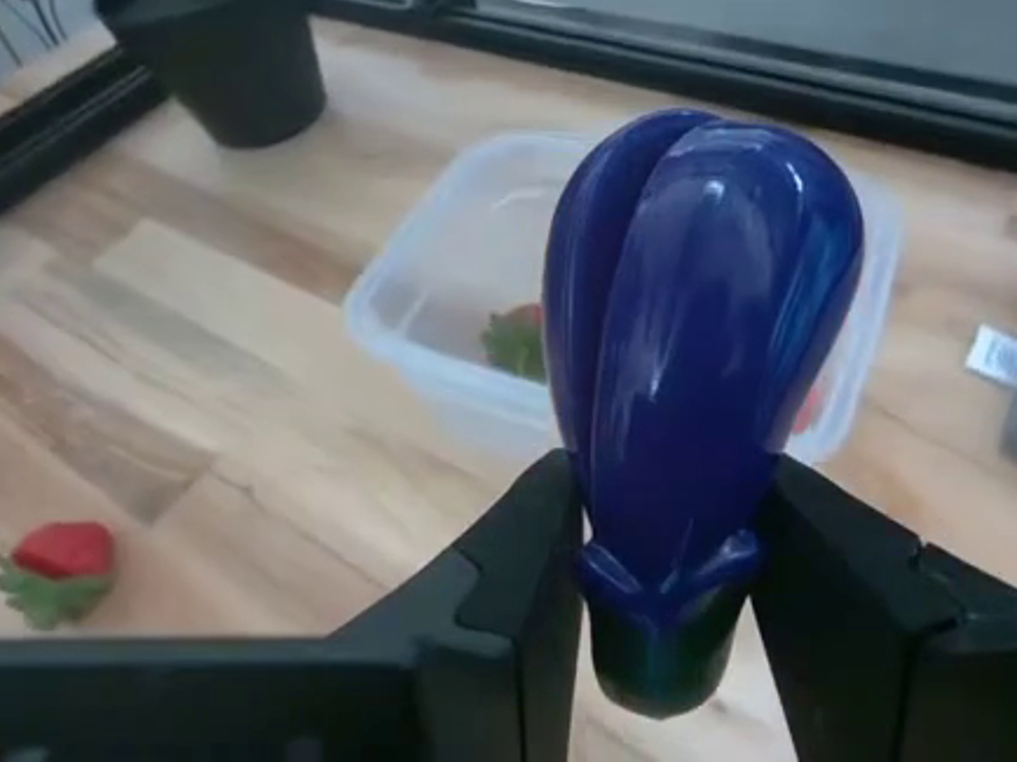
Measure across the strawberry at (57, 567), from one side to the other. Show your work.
Actual size ≈ 3.7 cm
Edges: (33, 533), (89, 611)
Apparent size = √((89 - 33)² + (611 - 533)²) = 96 px
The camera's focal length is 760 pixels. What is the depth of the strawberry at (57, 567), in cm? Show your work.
Depth = focal length × actual size / apparent size = 760 × 3.7 / 96 = 29.3 cm
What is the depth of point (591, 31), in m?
0.496
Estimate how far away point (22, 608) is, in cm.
28.8
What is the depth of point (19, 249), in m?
0.463
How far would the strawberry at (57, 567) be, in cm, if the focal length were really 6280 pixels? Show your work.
Depth = focal length × actual size / apparent size = 6280 × 3.7 / 96 = 242.0 cm
